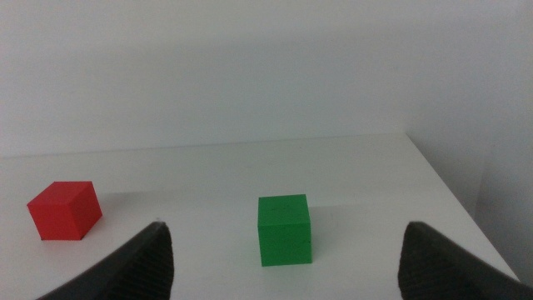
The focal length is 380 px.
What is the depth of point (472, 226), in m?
0.410
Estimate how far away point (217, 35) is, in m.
0.568
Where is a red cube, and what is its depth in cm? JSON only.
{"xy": [65, 212], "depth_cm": 41.8}
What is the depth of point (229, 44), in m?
0.574
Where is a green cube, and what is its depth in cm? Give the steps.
Pixel: (284, 221)
Edge pixels: (282, 195), (286, 264)
Size in pixels = sqrt((286 - 282)^2 + (264 - 195)^2) = 69 px
Physical size ≈ 6.8 cm
Distance from the camera = focal length * physical size / size in pixels = 380 * 6.8 / 69 = 37.4 cm
